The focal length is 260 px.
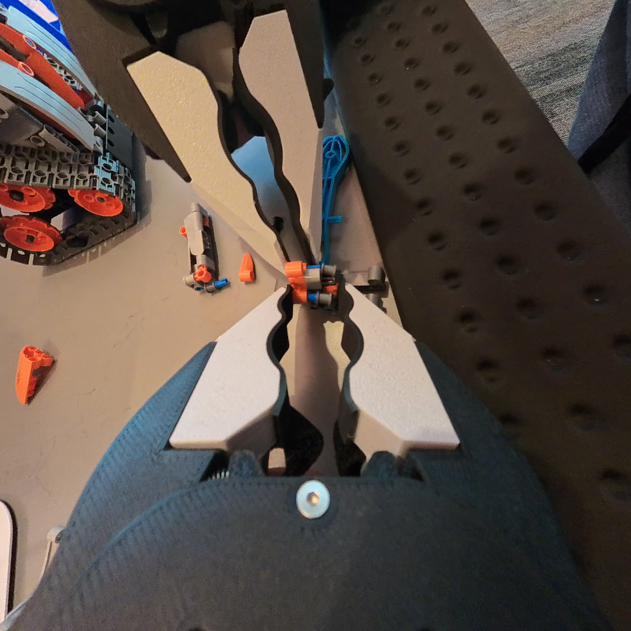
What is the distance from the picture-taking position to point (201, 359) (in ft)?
0.283

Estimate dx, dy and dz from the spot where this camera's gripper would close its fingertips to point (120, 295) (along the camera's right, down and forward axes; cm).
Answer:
(-16.0, -0.1, 6.5)

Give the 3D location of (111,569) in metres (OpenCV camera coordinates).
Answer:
(-0.032, 0.039, 0.041)

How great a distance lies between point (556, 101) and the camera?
0.945 m

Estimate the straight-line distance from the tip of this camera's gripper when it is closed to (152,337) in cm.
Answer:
13.1

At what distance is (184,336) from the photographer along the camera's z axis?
18.7 centimetres

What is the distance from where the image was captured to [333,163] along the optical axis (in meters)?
0.184

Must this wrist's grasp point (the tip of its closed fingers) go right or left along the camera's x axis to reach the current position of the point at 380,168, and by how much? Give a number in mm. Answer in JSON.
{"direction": "right", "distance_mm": 38}

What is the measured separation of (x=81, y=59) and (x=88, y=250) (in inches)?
7.93

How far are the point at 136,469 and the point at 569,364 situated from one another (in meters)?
0.146

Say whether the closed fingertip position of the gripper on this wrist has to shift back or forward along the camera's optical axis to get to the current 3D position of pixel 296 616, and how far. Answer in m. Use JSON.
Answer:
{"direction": "back", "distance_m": 0.115}

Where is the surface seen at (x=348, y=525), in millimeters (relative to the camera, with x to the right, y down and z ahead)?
(6, 36, 46)

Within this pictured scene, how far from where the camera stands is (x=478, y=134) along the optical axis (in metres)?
0.143

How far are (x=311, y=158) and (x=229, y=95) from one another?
0.051 metres

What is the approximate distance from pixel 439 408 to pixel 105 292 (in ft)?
0.864

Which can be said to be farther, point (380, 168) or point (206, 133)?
point (380, 168)

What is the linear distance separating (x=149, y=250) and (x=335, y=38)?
0.219 m

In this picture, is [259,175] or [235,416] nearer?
[235,416]

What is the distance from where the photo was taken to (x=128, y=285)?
0.218 m

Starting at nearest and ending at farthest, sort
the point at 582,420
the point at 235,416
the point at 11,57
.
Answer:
the point at 235,416
the point at 582,420
the point at 11,57

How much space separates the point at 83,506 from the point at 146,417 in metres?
0.020

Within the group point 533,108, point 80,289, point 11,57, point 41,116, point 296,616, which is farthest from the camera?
point 80,289

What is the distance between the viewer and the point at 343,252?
16.9cm

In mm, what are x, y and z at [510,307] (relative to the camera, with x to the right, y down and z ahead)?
(84, -3, 115)

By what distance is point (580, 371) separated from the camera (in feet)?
0.333

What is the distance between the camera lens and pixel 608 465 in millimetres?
92
